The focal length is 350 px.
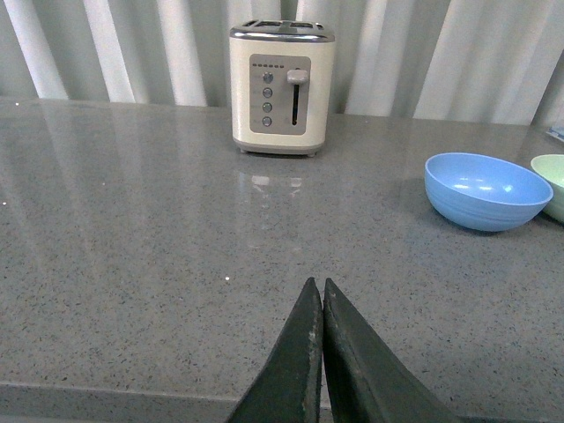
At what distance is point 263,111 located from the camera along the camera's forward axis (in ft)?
1.697

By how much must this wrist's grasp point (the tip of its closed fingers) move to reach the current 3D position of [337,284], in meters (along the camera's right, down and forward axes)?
(0.042, 0.041, 0.221)

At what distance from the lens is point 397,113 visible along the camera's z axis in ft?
2.655

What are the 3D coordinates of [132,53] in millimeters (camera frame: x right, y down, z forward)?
(-322, -352, 753)

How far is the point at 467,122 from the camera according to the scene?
2.615ft

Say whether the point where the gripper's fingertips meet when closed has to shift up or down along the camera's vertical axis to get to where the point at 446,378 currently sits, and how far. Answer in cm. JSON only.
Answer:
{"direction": "down", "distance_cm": 9.2}

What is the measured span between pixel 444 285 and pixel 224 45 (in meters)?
0.653

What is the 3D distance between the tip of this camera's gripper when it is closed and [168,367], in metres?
0.188

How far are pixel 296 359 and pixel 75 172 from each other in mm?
537

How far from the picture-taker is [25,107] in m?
0.781

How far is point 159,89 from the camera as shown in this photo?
2.656 feet

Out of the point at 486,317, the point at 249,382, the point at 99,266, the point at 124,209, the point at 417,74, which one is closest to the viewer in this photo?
the point at 249,382

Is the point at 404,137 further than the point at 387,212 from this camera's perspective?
Yes

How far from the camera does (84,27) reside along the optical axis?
0.741 m

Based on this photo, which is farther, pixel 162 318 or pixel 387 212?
pixel 387 212

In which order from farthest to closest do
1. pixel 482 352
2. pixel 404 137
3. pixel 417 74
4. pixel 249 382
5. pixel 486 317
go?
pixel 417 74
pixel 404 137
pixel 486 317
pixel 482 352
pixel 249 382

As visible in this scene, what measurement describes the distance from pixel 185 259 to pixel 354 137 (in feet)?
1.490

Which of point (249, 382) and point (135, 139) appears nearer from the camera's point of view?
point (249, 382)

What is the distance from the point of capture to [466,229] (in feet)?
1.345

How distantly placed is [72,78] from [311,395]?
3.181ft

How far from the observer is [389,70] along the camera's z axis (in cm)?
74.3

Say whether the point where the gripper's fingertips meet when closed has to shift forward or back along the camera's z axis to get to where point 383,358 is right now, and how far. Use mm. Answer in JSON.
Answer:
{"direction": "back", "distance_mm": 33}

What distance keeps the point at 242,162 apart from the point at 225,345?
13.68 inches

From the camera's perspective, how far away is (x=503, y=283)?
33.1 cm

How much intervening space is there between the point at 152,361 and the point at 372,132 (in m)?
0.605

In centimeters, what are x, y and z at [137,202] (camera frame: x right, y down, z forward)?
(-18.1, -1.8, 43.8)

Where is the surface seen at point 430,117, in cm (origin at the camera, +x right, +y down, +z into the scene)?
(34.0, -22.6, 80.0)
